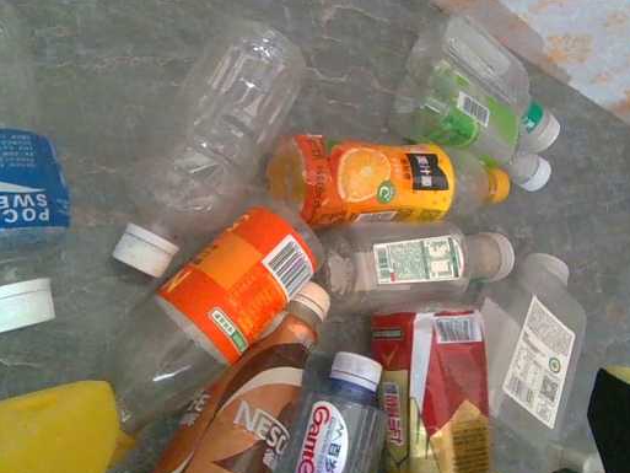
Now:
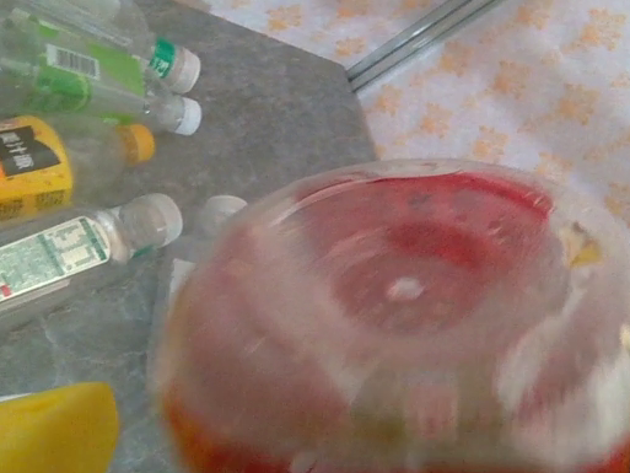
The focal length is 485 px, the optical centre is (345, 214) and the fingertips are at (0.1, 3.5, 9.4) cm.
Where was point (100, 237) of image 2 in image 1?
[458, 257]
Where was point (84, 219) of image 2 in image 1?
[451, 238]
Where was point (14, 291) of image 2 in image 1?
[397, 279]
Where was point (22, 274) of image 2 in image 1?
[404, 268]
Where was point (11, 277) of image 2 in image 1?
[398, 267]
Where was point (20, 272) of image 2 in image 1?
[403, 265]
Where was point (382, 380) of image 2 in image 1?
out of view
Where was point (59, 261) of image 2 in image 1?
[428, 266]
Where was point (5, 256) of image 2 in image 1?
[398, 249]
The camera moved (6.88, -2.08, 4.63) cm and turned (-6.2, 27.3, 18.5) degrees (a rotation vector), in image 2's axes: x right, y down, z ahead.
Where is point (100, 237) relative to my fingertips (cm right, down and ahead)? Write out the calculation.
Same point in image 1: (458, 257)
Lens distortion: small
Corrected for the turn = (458, 257) rotated by (6.2, -27.3, -18.5) degrees = (226, 204)
Disparity in x = 226 − 100 = 126 px
Pixels from centre = 226 − 345 = -119 px
Depth = (focal length × move right − pixels from centre × move ahead) / disparity = (485 × 6.88 − (-119) × 4.63) / 126 = (3336.8 − (-550.97)) / 126 = 3887.77 / 126 = 30.9 cm
Right of the camera ≈ -15.8 cm
Down from the camera ≈ 1.5 cm
Offset = (right, down, depth) − fingertips = (-15.8, 1.5, 30.9) − (0.1, 3.5, 9.4) = (-15.9, -2.0, 21.5) cm
Between the fingers? no
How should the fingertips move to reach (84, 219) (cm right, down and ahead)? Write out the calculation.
Same point in image 1: (451, 238)
Lens distortion: small
Corrected for the turn = (451, 238) rotated by (6.2, -27.3, -18.5) degrees = (213, 188)
Disparity in x = 213 − 84 = 129 px
Pixels from centre = 213 − 345 = -132 px
Depth = (focal length × move right − pixels from centre × move ahead) / disparity = (485 × 6.88 − (-132) × 4.63) / 129 = (3336.8 − (-611.16)) / 129 = 3947.96 / 129 = 30.6 cm
Right of the camera = (x − centre x) × depth / focal length = (84 − 345) × 30.6 / 485 = -16.5 cm
Down from the camera = (y − centre y) × depth / focal length = (219 − 214) × 30.6 / 485 = 0.3 cm
Offset = (right, down, depth) − fingertips = (-16.5, 0.3, 30.6) − (0.1, 3.5, 9.4) = (-16.6, -3.2, 21.2) cm
Between the fingers? no
